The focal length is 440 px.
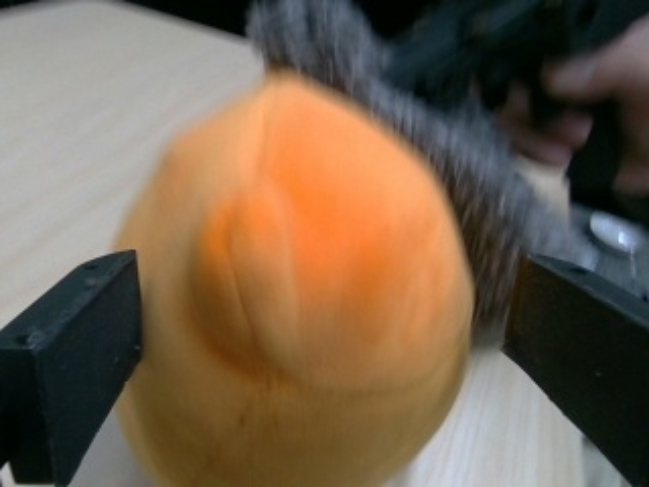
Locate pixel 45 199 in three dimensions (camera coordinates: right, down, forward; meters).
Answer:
(-0.169, -0.026, 0.251)

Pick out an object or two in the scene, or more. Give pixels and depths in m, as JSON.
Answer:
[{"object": "ball", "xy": [293, 295], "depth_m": 0.093}]

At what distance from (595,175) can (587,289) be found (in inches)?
6.36

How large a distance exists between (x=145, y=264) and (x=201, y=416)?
0.035m

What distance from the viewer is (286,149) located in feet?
0.342

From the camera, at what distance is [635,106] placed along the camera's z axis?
7.19 inches

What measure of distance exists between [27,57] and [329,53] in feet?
1.277

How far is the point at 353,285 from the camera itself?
97 millimetres

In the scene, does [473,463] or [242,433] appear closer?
[242,433]

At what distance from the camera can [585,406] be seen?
81 millimetres

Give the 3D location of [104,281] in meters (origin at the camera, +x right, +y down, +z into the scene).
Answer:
(-0.039, 0.007, 0.076)

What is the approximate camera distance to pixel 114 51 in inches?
16.83

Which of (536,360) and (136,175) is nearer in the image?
(536,360)

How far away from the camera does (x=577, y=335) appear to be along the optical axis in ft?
0.272

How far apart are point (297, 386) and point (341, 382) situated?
0.033ft

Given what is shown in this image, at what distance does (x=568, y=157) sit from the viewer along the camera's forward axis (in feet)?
0.657

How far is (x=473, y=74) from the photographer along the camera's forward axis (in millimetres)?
153

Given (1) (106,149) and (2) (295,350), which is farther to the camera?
(1) (106,149)
